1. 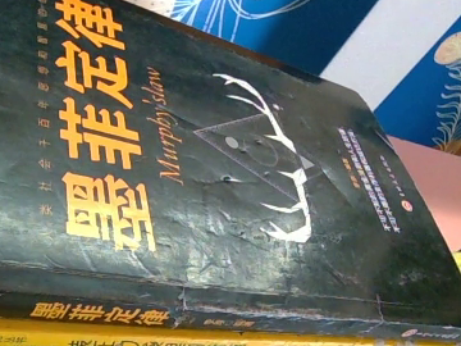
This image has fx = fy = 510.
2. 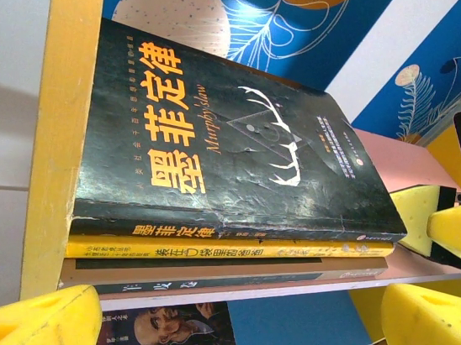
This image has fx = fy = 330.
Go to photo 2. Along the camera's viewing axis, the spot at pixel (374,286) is 25 cm out.
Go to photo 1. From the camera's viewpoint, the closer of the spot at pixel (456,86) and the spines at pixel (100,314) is the spines at pixel (100,314).
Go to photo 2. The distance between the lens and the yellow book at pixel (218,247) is 16 cm.
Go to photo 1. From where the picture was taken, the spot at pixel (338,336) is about 17 cm away.
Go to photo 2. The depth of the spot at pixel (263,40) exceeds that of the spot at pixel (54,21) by 43 cm.
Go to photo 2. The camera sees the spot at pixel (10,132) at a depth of 52 cm.
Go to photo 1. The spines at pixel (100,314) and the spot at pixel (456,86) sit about 72 cm from each other.
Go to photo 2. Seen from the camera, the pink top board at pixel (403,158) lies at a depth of 41 cm.
